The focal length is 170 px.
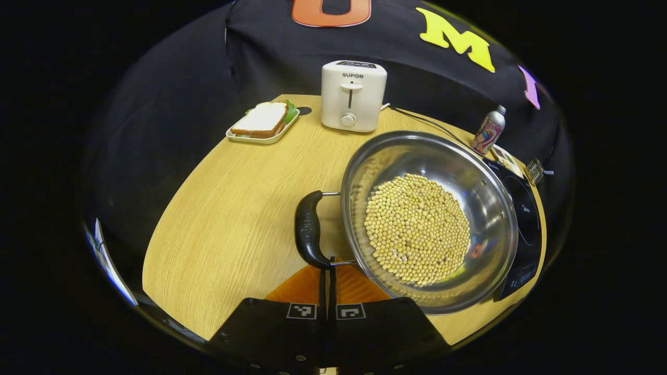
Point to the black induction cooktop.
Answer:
(523, 219)

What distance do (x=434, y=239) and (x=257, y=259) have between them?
234 mm

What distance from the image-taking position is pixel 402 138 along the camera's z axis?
8.59 inches

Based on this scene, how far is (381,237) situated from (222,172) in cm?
28.4

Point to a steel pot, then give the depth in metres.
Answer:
[458,172], 0.221 metres

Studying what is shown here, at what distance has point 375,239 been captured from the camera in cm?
19.6

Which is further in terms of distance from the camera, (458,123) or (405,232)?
(458,123)

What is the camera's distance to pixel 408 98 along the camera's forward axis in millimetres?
481

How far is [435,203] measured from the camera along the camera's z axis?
0.225 meters

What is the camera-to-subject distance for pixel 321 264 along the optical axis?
0.119 meters

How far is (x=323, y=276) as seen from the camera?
0.369ft

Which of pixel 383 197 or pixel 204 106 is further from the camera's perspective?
pixel 204 106

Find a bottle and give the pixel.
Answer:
(489, 130)

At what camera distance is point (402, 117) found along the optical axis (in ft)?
1.359

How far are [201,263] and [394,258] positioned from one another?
0.838ft

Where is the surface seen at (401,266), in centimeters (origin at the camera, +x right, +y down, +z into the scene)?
(8.5, 10.6, 17.2)

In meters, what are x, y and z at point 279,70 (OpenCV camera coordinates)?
(-0.199, -0.509, 0.446)

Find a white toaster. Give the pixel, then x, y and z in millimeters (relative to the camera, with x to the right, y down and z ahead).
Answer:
(353, 96), at (38, -190, 255)

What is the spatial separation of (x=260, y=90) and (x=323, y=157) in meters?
0.541

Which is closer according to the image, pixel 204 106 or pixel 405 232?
pixel 405 232

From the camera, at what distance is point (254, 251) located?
176 mm

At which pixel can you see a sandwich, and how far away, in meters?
[263,121], 0.289 meters
